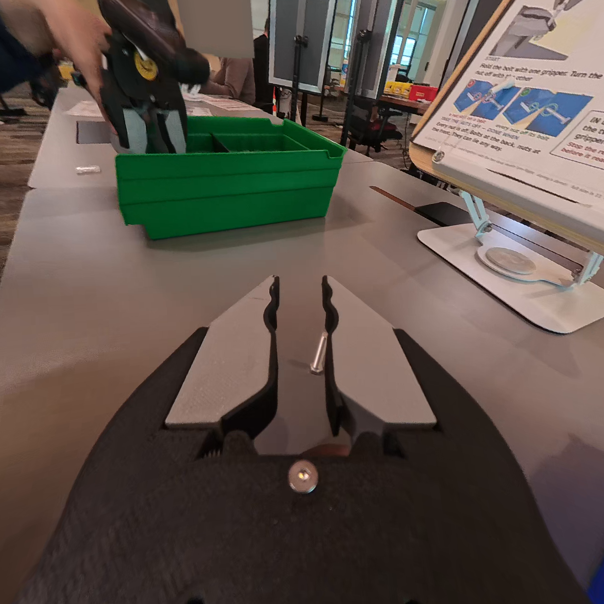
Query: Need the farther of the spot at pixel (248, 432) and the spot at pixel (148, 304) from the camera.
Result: The spot at pixel (148, 304)
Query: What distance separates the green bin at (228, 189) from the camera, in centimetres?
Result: 31.9 centimetres
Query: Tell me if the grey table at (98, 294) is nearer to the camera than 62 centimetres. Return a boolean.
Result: True
